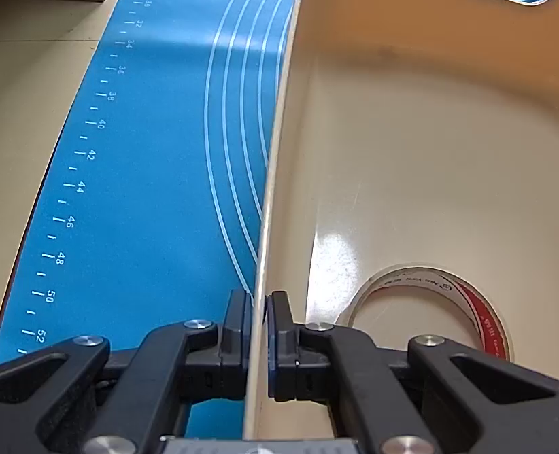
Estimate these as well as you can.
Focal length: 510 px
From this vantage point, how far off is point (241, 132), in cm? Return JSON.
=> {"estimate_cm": 26.1}
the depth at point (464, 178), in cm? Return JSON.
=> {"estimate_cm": 25.8}
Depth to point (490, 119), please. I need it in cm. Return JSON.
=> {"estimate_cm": 27.4}
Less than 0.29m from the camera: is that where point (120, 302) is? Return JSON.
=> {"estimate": true}
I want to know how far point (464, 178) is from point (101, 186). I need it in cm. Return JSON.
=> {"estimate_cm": 18.8}
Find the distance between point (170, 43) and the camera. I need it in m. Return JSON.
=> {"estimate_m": 0.282}
